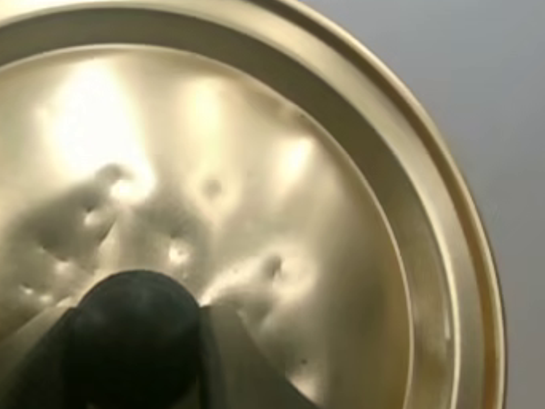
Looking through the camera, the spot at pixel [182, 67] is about 0.157 metres away.
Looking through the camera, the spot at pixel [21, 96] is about 0.146 metres away.
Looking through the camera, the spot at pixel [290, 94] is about 0.162 metres away.
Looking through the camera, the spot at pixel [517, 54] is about 0.453 metres away.
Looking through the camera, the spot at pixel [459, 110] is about 0.448 metres away.
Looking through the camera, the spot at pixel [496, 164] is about 0.481 metres away.
